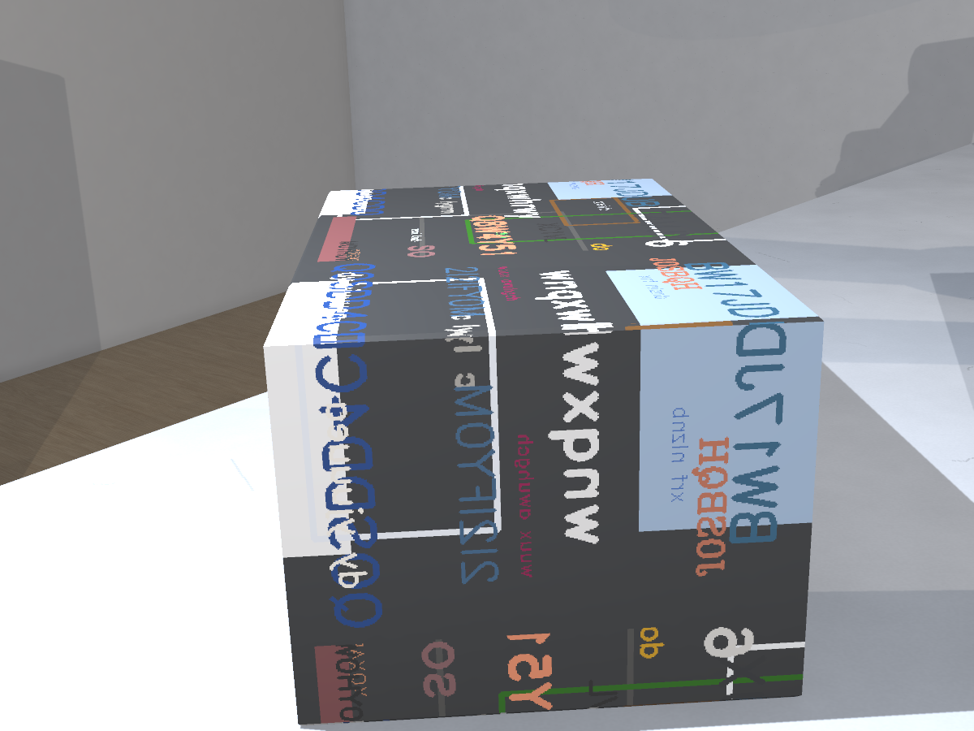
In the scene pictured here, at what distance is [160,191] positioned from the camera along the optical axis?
369.5cm

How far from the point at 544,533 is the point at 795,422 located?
0.047 meters

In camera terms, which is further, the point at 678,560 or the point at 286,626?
the point at 286,626

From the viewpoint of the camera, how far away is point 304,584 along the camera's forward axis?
208 millimetres

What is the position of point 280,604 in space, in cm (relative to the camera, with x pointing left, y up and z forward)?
(4.6, -5.3, 26.1)

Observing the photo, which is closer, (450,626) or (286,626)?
(450,626)

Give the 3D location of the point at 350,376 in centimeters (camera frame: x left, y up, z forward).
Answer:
(2.3, -0.2, 19.7)

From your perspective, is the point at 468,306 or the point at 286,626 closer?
the point at 468,306

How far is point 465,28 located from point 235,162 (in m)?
0.893

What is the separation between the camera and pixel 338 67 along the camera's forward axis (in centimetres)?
428.6

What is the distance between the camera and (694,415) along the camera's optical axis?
203mm

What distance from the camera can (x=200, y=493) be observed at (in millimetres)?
321

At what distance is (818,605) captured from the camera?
10.00 inches

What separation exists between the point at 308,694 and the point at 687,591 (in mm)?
71

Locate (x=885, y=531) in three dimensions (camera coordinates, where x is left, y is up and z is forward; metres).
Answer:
(-0.097, -0.040, 0.287)

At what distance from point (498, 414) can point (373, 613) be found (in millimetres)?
43

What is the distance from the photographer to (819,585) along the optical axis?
262 millimetres

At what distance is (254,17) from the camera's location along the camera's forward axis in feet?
12.835

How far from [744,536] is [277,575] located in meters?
0.116

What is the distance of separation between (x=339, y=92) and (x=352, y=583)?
4.259 metres

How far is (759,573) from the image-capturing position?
213 mm
